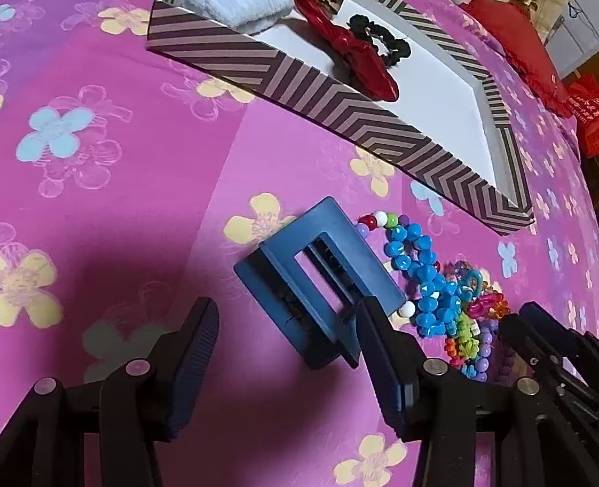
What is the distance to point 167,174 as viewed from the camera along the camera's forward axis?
5.71 inches

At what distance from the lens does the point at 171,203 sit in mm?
142

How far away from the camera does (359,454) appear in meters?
0.143

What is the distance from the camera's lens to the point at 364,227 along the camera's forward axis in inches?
7.06

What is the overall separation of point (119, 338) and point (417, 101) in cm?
29.0

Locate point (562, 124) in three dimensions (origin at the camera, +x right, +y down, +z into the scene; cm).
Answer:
(71.2, -29.8, 62.4)

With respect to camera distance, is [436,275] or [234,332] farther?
[436,275]

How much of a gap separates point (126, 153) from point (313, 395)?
14.6 centimetres

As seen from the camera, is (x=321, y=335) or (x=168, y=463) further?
(x=321, y=335)

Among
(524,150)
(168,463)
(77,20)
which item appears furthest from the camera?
(524,150)

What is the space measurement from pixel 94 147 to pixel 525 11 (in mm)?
1237

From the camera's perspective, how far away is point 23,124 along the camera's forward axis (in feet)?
0.373

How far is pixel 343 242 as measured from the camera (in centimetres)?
14.7

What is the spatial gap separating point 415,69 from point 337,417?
0.319 meters

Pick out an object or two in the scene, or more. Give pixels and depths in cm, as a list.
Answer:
- pink flowered bedspread (21, 127): 11.3 cm

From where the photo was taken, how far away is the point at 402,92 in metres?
0.261

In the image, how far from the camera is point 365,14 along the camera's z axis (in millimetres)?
290

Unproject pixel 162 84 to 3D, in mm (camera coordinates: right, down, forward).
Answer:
(-77, -89, 158)
